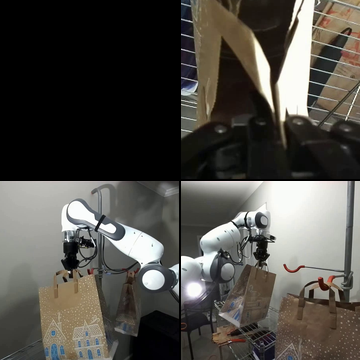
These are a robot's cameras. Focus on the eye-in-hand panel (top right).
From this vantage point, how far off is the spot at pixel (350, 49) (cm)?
Approximately 103.4 centimetres
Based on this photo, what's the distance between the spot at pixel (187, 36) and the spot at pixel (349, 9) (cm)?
Approximately 55.1 centimetres
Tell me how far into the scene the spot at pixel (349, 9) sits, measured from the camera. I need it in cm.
Approximately 99.8 centimetres
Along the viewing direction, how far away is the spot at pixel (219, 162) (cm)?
Approximately 12.0 centimetres
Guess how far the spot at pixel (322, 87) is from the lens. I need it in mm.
Approximately 1019 millimetres
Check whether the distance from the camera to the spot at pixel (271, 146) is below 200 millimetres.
Yes
